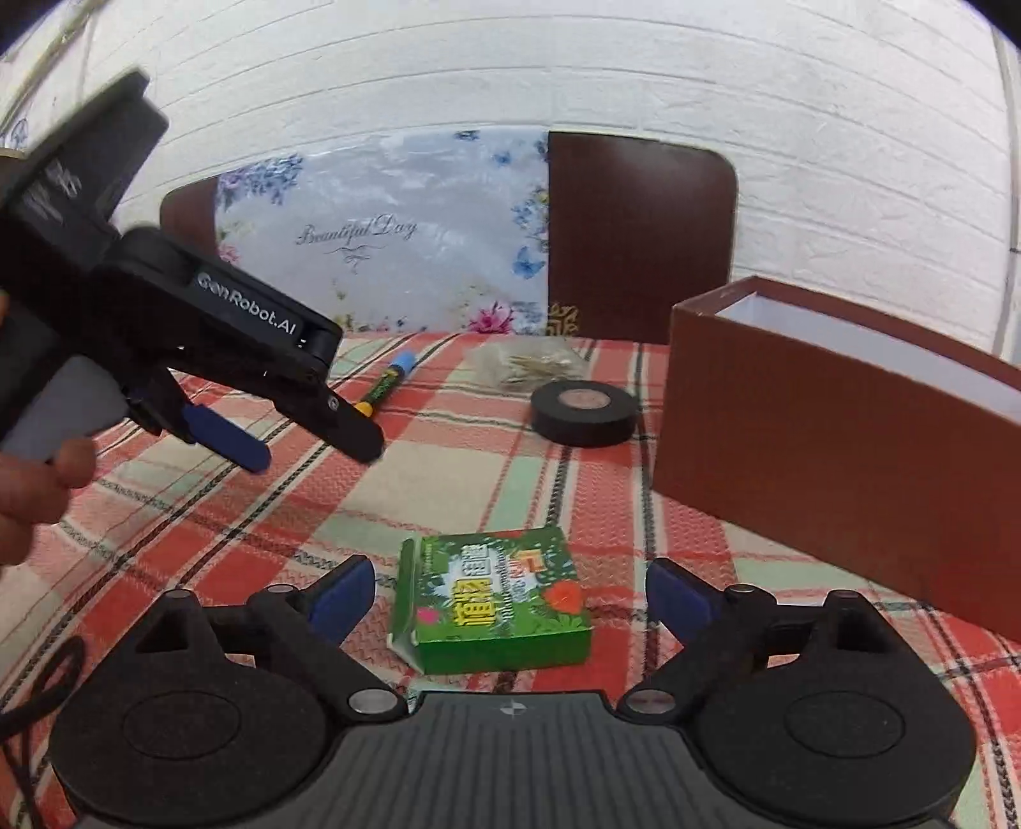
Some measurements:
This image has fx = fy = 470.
Question: What would you say the width of the green carton is? [cm] Tell me briefly.
Answer: The breadth of the green carton is about 6.9 cm.

Question: Taking depth into account, what's the distance between the plaid tablecloth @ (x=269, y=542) and the green carton @ (x=492, y=598)? [cm] Use a full sentence.
Answer: The green carton lies at a distance from the plaid tablecloth of about 12.0 cm.

Question: How far is the plaid tablecloth from where the picture was taken? [cm] Use a full sentence.
Answer: The plaid tablecloth appears at a camera distance of 20.2 cm.

